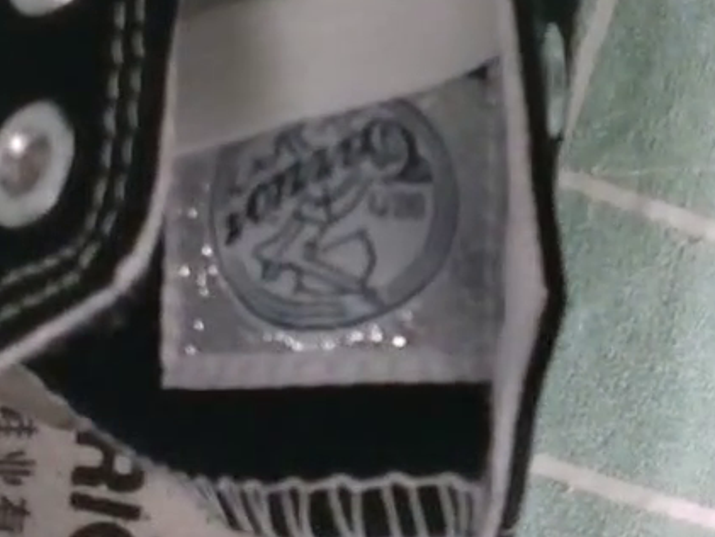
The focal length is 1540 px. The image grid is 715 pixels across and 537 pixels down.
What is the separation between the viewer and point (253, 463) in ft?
0.442

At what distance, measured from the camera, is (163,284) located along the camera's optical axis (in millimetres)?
139

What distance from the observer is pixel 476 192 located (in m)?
0.130

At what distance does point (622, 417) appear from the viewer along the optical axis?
22.2 cm

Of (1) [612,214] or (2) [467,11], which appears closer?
(2) [467,11]

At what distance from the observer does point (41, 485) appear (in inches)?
7.53

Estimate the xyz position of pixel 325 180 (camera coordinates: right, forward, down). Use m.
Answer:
(-0.003, 0.133, -0.007)

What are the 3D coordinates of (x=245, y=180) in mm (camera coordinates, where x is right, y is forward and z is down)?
(-10, 135, -8)

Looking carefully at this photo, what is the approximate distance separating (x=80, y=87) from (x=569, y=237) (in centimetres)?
10.5

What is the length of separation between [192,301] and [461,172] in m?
0.026

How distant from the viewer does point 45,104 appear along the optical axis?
0.129 m

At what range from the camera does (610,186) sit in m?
0.218

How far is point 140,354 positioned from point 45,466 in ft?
0.181

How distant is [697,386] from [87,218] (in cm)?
12.3

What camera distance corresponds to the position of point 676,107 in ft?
0.718

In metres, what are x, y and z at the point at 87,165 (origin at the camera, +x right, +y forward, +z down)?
(-0.021, 0.127, -0.008)

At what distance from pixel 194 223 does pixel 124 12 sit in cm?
2.0

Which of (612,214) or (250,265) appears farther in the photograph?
(612,214)

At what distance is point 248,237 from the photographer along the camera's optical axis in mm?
135
